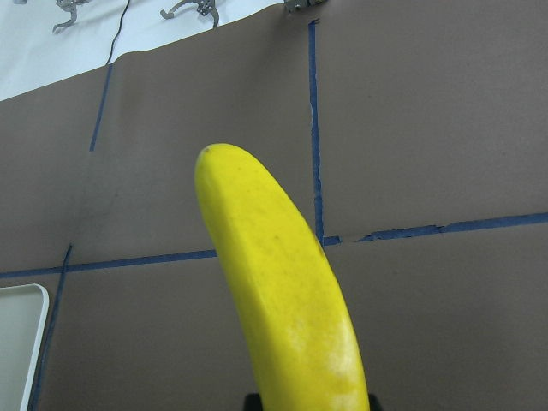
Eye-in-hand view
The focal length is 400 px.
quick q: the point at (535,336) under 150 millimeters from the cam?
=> No.
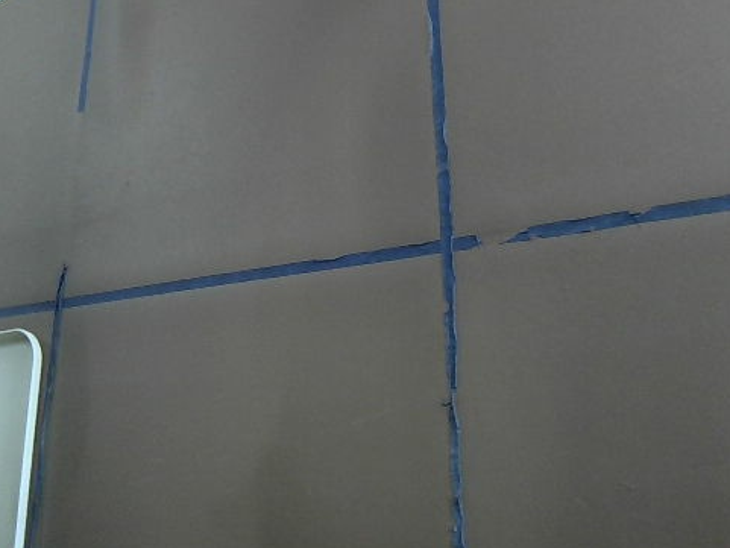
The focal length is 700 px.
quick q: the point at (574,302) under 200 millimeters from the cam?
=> No.
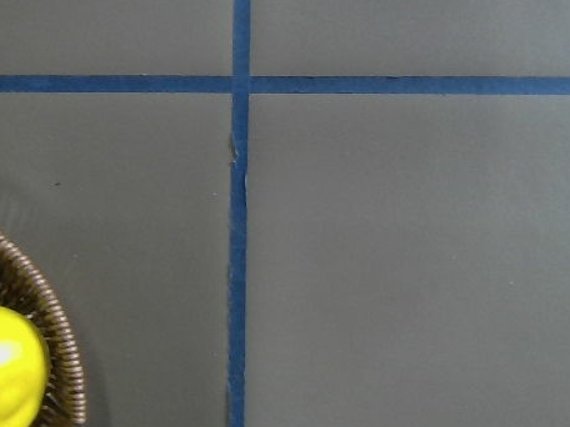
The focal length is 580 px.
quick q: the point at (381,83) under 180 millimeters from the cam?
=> No.
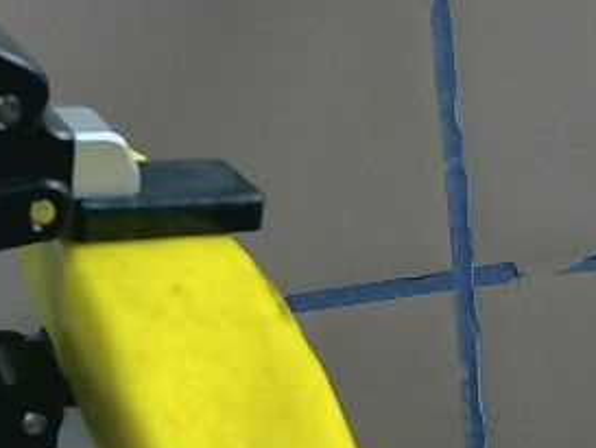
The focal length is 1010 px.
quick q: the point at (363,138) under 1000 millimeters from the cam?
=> Yes.
